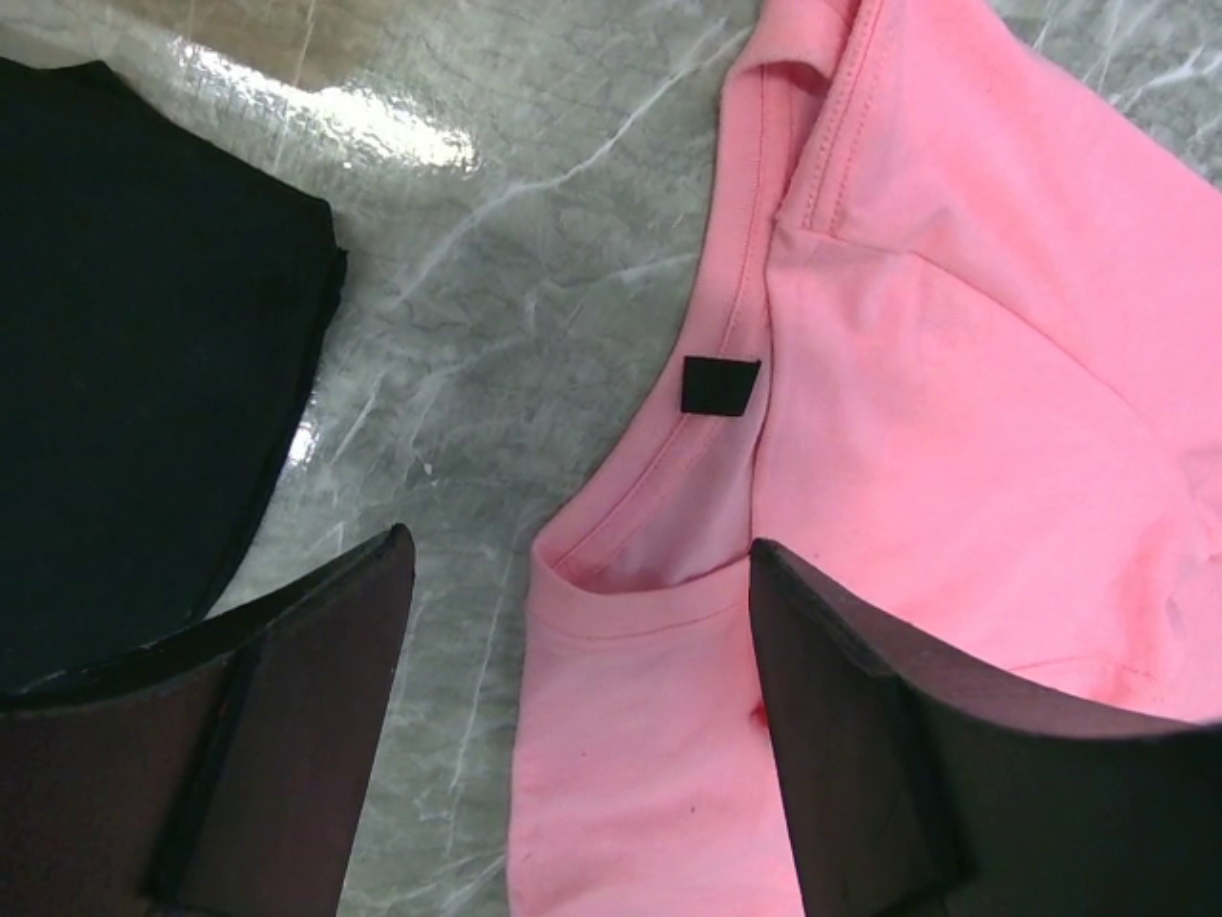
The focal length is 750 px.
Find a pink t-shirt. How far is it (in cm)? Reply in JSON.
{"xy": [965, 268], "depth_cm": 21.5}
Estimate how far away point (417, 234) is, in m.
0.185
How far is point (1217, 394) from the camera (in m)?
0.257
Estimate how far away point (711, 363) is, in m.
0.205
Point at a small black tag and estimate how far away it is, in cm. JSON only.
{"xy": [718, 386], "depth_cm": 20.7}
